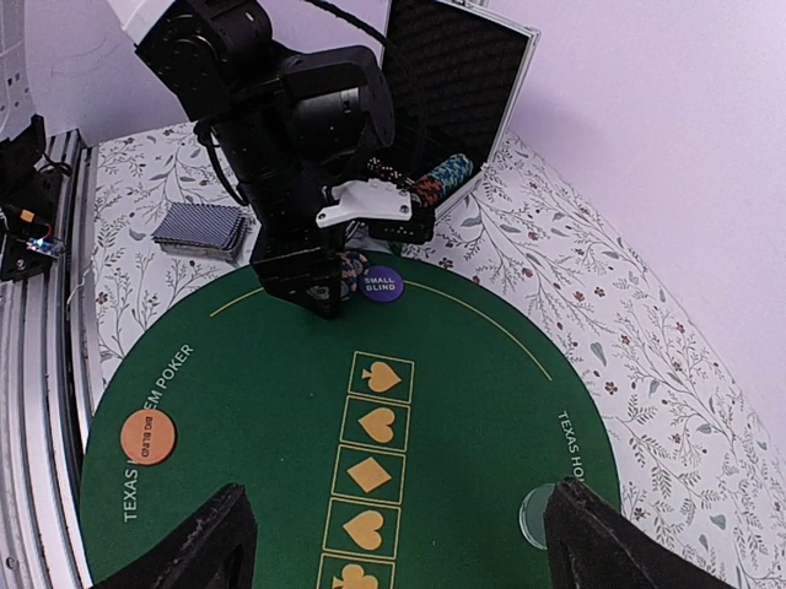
1. 2 centimetres of clearance, enough for the purple disc?
a: Yes
b: No
b: No
2. What's the camera's distance to the purple disc?
a: 22.9 centimetres
b: 42.8 centimetres
c: 12.2 centimetres
b: 42.8 centimetres
3. How far away from the viewer does the case sit?
a: 69.6 centimetres
b: 45.5 centimetres
c: 29.8 centimetres
b: 45.5 centimetres
